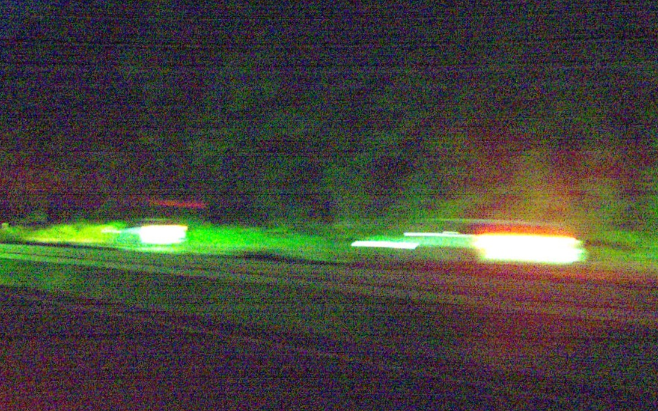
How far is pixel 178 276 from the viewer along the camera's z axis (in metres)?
9.50

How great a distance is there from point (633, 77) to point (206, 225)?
76.8 feet

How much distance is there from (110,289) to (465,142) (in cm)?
1890

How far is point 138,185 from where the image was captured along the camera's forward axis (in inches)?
1599

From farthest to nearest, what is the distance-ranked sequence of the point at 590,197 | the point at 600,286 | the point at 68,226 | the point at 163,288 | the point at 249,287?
the point at 68,226 → the point at 590,197 → the point at 163,288 → the point at 249,287 → the point at 600,286

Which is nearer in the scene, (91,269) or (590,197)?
(91,269)

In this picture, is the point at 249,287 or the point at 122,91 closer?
the point at 249,287

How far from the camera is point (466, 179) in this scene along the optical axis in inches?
1203

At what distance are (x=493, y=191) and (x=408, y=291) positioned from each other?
23900 mm

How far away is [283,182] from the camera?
31.4 metres

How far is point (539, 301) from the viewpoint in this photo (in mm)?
5886

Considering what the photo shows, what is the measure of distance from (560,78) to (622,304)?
22.1 meters

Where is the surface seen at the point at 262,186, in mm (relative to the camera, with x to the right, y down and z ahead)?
(-3607, -996, 31863)

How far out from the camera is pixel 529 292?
600 centimetres

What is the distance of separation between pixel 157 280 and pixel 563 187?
2155 cm

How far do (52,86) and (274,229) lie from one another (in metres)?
23.9

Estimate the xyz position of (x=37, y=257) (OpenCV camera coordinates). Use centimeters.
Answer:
(-577, 100, 1137)

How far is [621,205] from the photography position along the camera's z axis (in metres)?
24.4

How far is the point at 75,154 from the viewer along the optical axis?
4200 centimetres

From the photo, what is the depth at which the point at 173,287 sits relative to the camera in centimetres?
934

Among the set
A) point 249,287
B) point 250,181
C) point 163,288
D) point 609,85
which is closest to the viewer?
point 249,287

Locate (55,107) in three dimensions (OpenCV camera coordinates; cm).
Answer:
(-2001, -693, 4212)

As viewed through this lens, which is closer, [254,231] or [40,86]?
[254,231]
